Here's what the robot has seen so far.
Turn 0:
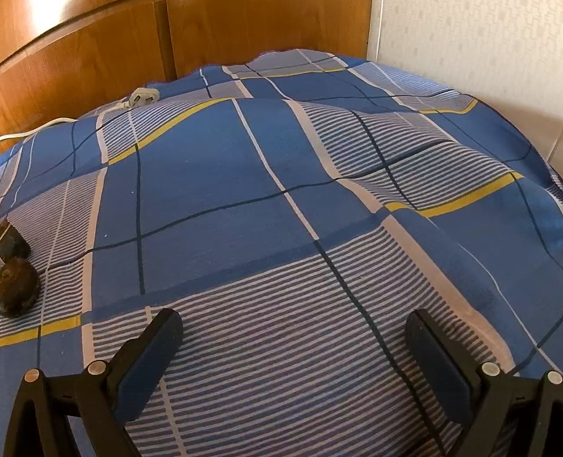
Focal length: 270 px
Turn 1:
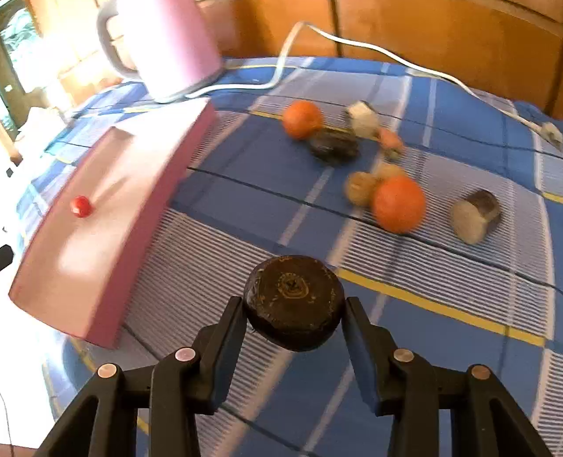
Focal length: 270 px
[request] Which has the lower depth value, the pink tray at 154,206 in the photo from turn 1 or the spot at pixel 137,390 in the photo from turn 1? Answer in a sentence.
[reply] Of the two, the pink tray at 154,206 in the photo from turn 1 and the spot at pixel 137,390 in the photo from turn 1, the one nearest the camera is the spot at pixel 137,390 in the photo from turn 1.
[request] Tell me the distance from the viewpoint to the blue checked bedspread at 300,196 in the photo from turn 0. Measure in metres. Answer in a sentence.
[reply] The blue checked bedspread at 300,196 in the photo from turn 0 has a depth from the camera of 0.167 m.
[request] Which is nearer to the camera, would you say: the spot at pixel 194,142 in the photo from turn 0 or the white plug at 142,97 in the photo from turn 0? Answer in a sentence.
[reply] From the camera's viewpoint, the closer of the spot at pixel 194,142 in the photo from turn 0 and the white plug at 142,97 in the photo from turn 0 is the spot at pixel 194,142 in the photo from turn 0.
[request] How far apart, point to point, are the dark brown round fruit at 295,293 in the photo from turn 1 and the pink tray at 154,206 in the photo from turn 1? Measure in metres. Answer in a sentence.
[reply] The straight-line distance between the dark brown round fruit at 295,293 in the photo from turn 1 and the pink tray at 154,206 in the photo from turn 1 is 0.161 m.
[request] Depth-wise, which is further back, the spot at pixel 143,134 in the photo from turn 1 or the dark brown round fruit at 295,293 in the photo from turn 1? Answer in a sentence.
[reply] In terms of distance to the camera, between the spot at pixel 143,134 in the photo from turn 1 and the dark brown round fruit at 295,293 in the photo from turn 1 the larger belongs to the spot at pixel 143,134 in the photo from turn 1.
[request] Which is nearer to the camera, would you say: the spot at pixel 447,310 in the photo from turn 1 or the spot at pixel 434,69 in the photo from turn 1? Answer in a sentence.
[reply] Comparing the spot at pixel 447,310 in the photo from turn 1 and the spot at pixel 434,69 in the photo from turn 1, the smaller distance from the camera belongs to the spot at pixel 447,310 in the photo from turn 1.
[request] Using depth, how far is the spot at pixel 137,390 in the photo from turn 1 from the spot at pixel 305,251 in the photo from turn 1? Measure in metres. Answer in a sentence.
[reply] The real-world distance between the spot at pixel 137,390 in the photo from turn 1 and the spot at pixel 305,251 in the photo from turn 1 is approximately 0.142 m.
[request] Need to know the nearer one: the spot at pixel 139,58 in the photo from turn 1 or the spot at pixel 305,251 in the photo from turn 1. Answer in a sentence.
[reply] From the camera's viewpoint, the closer of the spot at pixel 139,58 in the photo from turn 1 and the spot at pixel 305,251 in the photo from turn 1 is the spot at pixel 305,251 in the photo from turn 1.
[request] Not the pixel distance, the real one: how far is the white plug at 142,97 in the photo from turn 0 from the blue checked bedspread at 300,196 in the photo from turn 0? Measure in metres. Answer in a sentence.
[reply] The white plug at 142,97 in the photo from turn 0 and the blue checked bedspread at 300,196 in the photo from turn 0 sit about 0.248 m from each other.
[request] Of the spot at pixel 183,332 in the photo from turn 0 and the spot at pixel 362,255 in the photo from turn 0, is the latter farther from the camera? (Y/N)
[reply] Y
